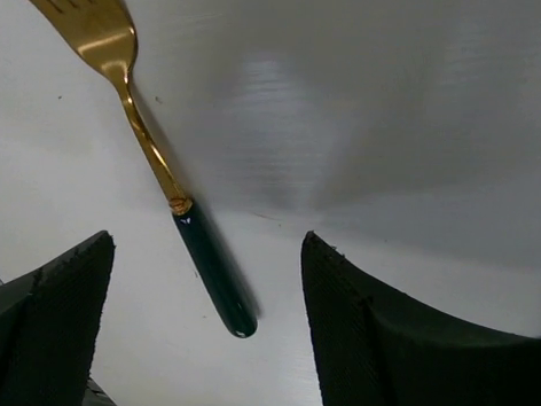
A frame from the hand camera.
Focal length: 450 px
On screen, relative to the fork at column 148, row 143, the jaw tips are lower.
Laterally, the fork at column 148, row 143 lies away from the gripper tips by 1.9 cm to the left.
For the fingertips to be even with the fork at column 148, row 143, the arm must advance 2.5 cm.
